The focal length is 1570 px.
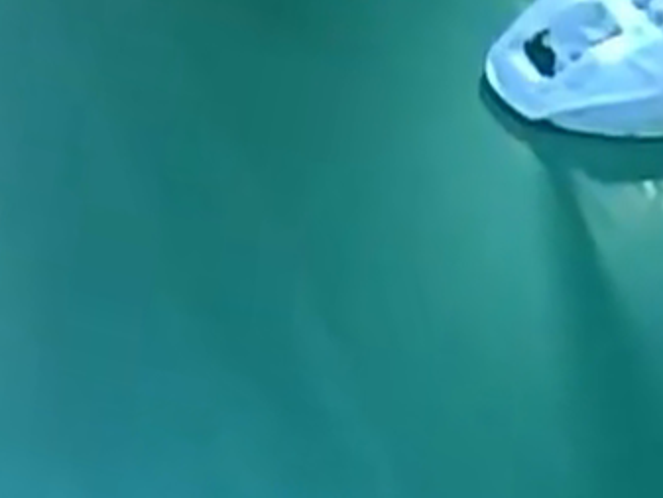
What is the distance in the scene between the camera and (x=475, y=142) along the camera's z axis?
552mm

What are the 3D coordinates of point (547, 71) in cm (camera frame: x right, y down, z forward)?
(7.5, -6.2, 55.6)

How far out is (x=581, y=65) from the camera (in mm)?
549

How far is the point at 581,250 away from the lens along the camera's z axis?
523 millimetres

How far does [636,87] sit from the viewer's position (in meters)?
0.544

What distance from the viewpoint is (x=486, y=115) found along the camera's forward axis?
1.818 feet

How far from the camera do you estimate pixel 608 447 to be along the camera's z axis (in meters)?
0.457

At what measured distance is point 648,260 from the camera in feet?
1.689

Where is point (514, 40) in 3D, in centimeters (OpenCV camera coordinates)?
(6.4, -7.3, 55.4)

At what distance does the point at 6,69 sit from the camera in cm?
56.7

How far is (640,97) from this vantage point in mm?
545
